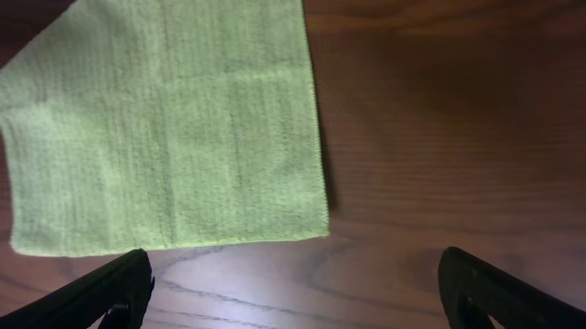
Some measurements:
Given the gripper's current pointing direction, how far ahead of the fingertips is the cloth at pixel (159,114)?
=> approx. 19.4 cm
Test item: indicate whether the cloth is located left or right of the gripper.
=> left
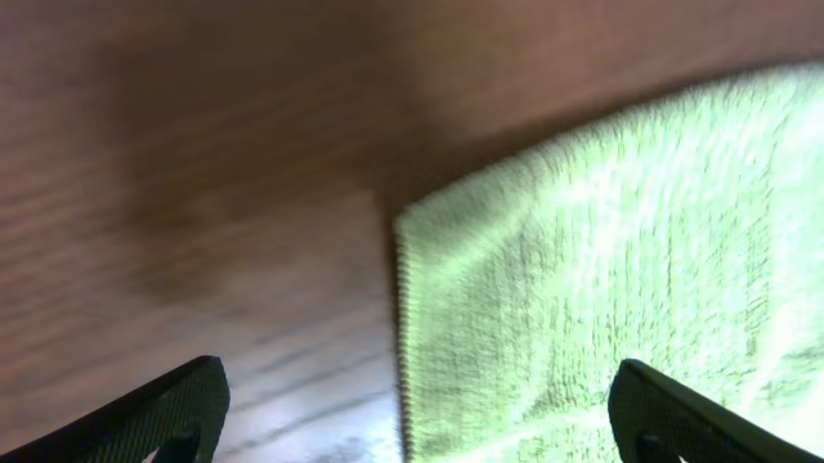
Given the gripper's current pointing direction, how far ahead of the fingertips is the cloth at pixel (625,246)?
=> approx. 8.6 cm
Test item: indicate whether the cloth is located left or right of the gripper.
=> right
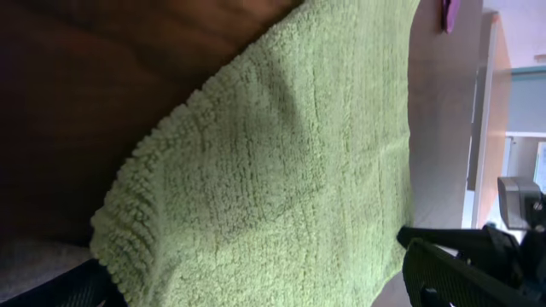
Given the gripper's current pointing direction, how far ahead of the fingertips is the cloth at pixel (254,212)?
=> approx. 3.6 cm
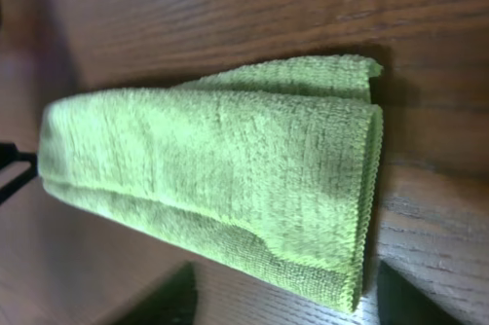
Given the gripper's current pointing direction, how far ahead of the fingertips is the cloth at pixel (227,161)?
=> approx. 7.4 cm
